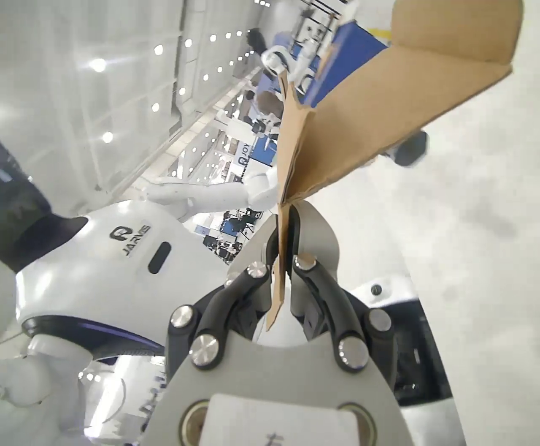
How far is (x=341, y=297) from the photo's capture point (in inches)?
2.86

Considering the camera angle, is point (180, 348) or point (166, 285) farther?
point (166, 285)

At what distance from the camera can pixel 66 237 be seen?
31.2 centimetres

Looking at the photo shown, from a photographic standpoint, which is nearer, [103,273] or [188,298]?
[103,273]

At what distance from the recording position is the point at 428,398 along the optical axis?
1.740 feet

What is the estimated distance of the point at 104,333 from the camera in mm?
290

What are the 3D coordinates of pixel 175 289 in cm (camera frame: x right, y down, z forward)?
(-19.5, 13.9, 37.0)

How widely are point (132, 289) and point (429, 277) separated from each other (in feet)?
1.591

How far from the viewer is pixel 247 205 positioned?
67.7 cm

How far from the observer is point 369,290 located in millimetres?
825

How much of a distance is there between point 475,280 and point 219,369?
14.10 inches

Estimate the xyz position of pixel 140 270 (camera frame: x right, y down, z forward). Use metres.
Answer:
(-0.235, 0.091, 0.328)

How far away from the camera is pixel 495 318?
23.3 cm

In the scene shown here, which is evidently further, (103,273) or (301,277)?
(103,273)

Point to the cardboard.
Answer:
(349, 114)

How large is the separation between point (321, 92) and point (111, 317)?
1.385 meters

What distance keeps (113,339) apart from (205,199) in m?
0.401

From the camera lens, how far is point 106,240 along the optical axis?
32.3 cm
